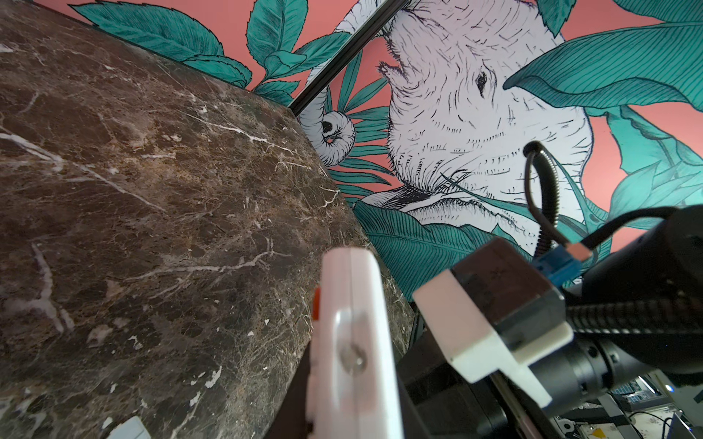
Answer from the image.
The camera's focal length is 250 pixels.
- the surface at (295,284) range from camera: 0.40 metres.
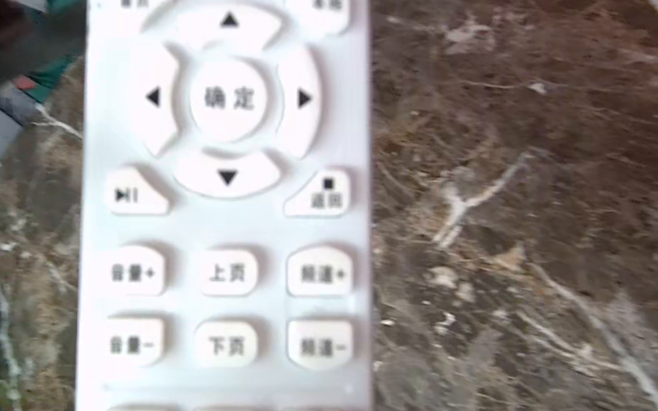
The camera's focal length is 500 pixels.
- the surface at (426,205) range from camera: 0.33 metres.
